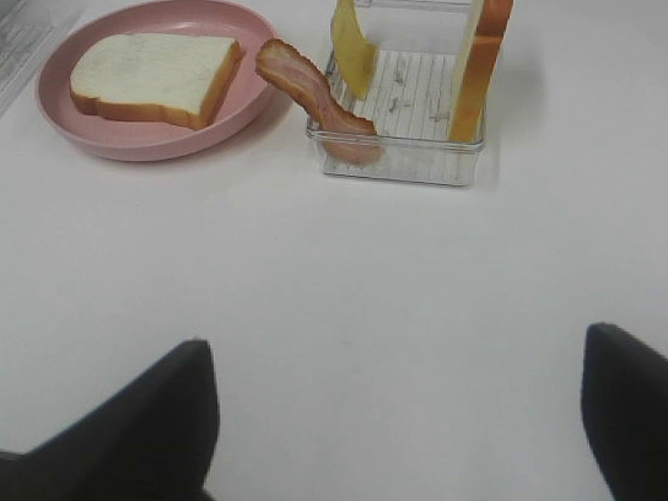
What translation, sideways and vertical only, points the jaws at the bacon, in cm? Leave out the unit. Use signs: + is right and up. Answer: [-7.1, 1.4]
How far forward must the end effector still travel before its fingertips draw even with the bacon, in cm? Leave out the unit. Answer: 35.7
